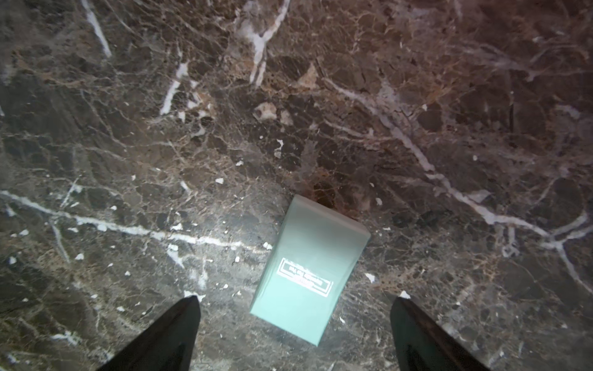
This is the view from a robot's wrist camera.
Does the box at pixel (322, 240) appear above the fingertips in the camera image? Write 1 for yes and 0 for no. 1.
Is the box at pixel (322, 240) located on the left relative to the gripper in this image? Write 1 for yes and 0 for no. 0
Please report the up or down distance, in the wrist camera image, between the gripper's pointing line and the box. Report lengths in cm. Up 0.5 centimetres.
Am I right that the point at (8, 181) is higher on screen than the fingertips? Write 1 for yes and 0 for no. 1.
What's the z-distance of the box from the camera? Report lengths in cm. 12.8 centimetres.
